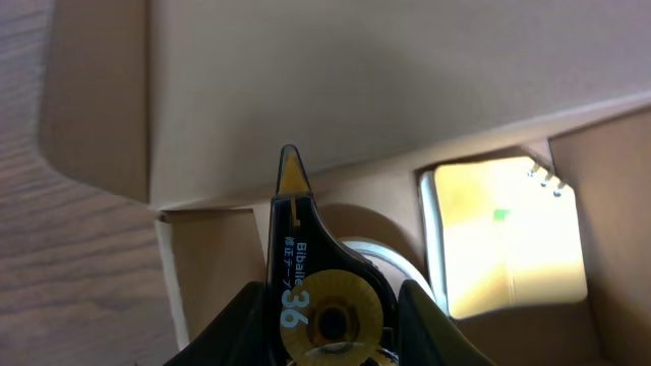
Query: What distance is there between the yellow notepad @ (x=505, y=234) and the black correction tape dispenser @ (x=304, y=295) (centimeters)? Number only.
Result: 13.9
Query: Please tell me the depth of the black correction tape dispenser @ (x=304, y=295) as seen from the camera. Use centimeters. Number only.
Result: 8.1
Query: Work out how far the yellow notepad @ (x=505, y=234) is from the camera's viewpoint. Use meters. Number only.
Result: 0.177
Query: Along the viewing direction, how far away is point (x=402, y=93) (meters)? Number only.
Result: 0.110
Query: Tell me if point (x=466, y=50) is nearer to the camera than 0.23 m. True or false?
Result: True.
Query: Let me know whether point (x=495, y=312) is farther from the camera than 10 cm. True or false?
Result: True.
